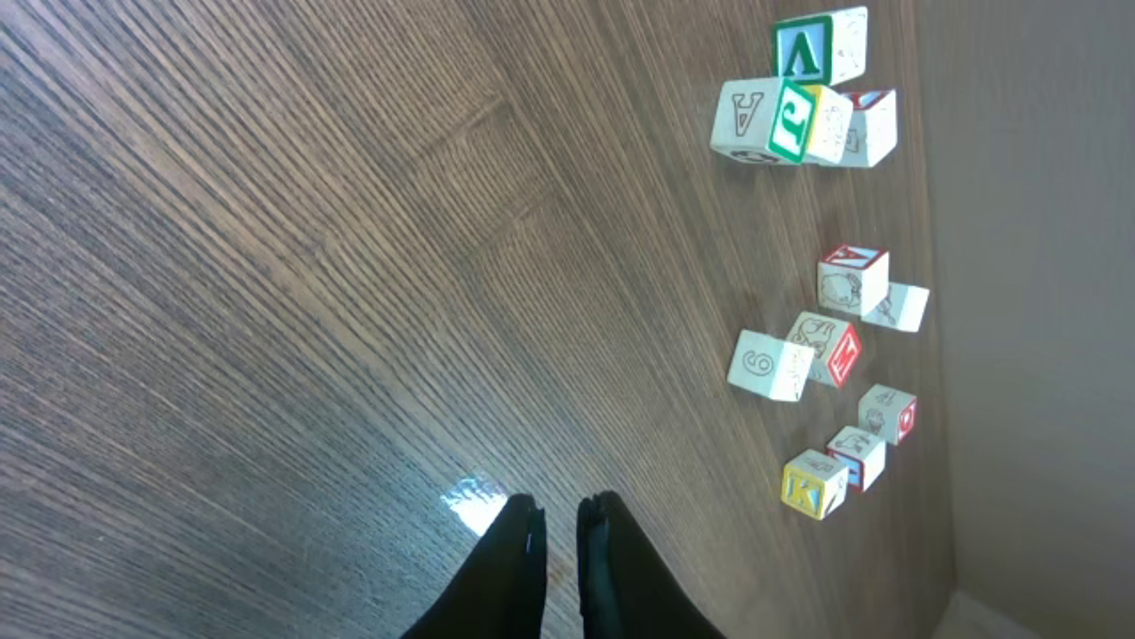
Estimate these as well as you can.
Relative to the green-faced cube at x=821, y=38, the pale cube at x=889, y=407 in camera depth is farther.
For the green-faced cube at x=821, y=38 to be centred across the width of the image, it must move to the left.
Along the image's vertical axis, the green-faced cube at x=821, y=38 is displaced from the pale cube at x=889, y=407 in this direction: up.
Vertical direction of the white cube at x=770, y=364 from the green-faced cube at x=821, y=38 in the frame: down
